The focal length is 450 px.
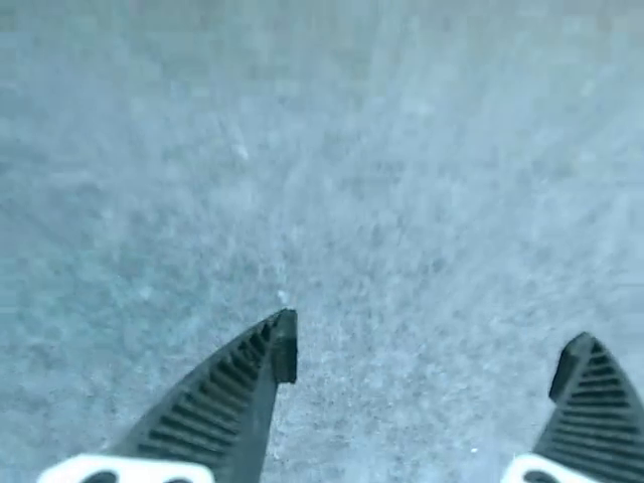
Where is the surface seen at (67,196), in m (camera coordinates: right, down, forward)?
(-0.112, -0.019, 0.193)

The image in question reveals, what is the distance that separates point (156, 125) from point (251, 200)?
5.3cm

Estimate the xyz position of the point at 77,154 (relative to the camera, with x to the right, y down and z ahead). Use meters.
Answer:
(-0.110, -0.038, 0.196)

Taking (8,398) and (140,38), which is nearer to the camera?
(8,398)

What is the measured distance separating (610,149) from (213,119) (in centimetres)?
19.1

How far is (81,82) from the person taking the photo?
0.655 feet

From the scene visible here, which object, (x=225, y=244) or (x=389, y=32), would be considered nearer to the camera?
(x=225, y=244)

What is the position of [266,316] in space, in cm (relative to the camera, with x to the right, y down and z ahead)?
(-2.9, 3.2, 19.4)

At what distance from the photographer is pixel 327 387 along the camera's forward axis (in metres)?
0.194

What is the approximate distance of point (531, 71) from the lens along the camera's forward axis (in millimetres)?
225

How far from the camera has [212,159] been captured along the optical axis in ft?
0.663

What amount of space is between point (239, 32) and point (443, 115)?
0.336 ft

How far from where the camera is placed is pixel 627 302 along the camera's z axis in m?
0.215

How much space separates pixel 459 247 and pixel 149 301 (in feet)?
0.453

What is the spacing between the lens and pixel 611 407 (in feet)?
0.288

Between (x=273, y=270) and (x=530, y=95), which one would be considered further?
(x=530, y=95)

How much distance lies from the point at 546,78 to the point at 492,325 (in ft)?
0.409

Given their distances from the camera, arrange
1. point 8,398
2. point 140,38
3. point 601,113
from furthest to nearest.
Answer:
point 601,113 > point 140,38 > point 8,398

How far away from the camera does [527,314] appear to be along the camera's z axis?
20.8 centimetres

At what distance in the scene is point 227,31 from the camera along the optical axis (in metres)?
0.210

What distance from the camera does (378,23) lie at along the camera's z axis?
0.220m

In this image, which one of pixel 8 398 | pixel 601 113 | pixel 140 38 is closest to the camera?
pixel 8 398

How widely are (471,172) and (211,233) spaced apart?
12.3cm
